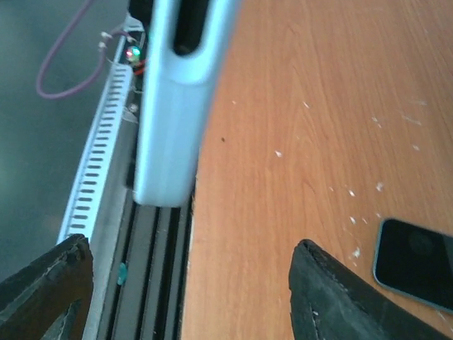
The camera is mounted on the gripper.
Along the approach vector, what's the offset from the TCP to the phone at pixel column 413, row 260?
(A) 15 centimetres (B) 23 centimetres
=> A
The phone at pixel column 413, row 260, left or right of the fingertips, and how much?
(A) left: 21 centimetres (B) right: 21 centimetres
=> B
For the gripper to line up with the phone at pixel column 413, row 260, what vertical move in the gripper frame is needed?
(A) up: 17 centimetres (B) down: 17 centimetres
=> B
